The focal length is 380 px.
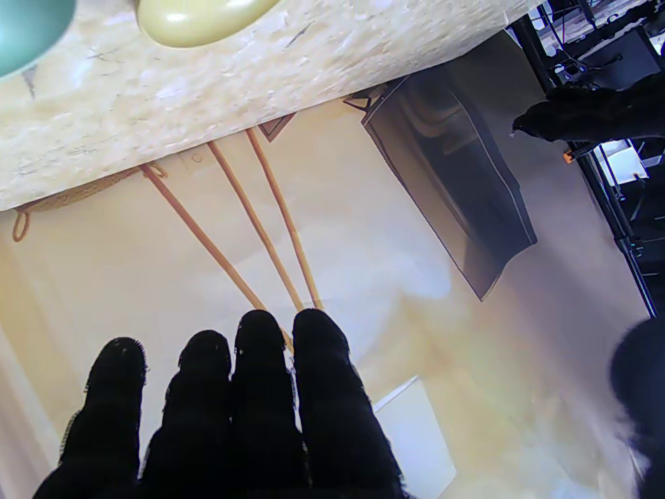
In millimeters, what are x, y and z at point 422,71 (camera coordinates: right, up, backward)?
(197, 401, -885)

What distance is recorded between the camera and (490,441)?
25.44 inches

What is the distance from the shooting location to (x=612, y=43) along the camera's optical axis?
4.104 ft

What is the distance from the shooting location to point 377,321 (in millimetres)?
606

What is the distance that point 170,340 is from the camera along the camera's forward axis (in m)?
0.43

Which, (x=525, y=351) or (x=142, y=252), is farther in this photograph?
(x=525, y=351)

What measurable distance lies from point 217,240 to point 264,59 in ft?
0.80

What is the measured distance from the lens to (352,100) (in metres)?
0.72

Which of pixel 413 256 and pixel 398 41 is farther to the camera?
pixel 413 256

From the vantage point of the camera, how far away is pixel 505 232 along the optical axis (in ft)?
2.89

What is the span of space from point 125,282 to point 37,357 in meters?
0.12

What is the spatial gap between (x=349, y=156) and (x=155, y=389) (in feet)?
1.57

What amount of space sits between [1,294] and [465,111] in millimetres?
908

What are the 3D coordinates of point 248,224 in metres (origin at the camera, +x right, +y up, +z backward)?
(-0.123, 0.037, -0.536)

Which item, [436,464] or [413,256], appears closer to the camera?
[436,464]

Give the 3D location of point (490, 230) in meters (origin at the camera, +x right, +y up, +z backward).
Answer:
(0.324, 0.040, -0.851)

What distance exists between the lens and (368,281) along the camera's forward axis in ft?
2.03

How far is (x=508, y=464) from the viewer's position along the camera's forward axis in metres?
0.66

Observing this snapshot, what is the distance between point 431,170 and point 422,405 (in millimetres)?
455

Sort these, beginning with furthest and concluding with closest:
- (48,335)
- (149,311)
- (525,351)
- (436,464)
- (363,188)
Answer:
1. (525,351)
2. (363,188)
3. (436,464)
4. (149,311)
5. (48,335)

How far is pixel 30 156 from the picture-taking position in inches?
11.39

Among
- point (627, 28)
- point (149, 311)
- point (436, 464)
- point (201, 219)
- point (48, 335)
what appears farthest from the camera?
point (627, 28)

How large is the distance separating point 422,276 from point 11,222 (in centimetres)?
59.8
